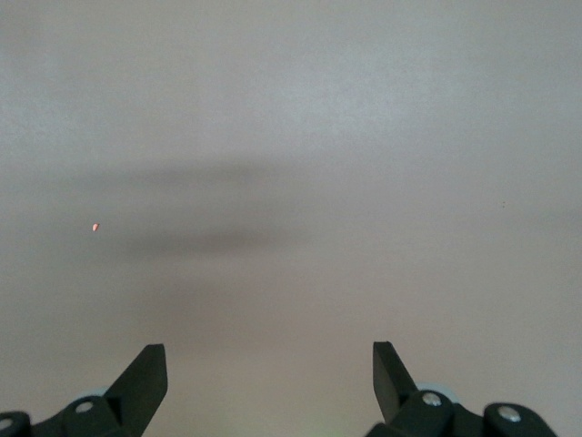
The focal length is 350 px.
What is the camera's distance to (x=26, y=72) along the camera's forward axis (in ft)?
1.66

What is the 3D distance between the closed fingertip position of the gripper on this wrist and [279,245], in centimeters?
40.7

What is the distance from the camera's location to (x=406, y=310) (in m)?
0.60

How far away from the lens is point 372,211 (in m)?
0.56

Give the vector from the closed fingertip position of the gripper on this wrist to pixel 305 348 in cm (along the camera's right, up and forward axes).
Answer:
(3.1, -16.5, 45.2)

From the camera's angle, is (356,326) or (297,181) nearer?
(297,181)

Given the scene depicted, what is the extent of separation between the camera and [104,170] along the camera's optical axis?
1.768 ft

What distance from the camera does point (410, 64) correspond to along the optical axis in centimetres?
50.7

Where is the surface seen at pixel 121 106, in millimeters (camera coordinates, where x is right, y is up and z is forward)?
(-254, 168, 517)

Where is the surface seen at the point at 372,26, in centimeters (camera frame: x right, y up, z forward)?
(11.2, 27.3, 49.4)

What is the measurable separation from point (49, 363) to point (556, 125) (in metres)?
0.93

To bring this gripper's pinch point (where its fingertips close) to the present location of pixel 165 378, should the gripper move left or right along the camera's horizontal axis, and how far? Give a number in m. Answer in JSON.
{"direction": "left", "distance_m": 0.045}

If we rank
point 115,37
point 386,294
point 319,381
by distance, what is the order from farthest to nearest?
point 319,381, point 386,294, point 115,37

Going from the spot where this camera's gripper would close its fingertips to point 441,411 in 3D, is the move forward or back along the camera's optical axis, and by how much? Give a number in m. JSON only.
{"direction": "back", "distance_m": 0.065}

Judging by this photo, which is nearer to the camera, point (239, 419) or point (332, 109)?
point (332, 109)

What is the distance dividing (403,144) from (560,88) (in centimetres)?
24.3

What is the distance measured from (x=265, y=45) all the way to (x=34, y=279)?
1.738 feet

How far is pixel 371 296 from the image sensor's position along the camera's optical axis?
59.3cm

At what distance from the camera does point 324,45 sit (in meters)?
0.50

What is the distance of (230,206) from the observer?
55.5 centimetres

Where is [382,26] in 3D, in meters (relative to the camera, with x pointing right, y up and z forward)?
(0.126, 0.273, 0.494)

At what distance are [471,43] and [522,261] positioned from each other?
14.03 inches

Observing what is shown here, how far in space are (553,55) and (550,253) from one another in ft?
1.01

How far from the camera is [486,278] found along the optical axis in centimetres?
58.8

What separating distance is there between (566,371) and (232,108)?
742 mm

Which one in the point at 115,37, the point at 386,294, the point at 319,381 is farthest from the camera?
the point at 319,381

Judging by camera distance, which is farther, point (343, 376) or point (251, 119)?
point (343, 376)
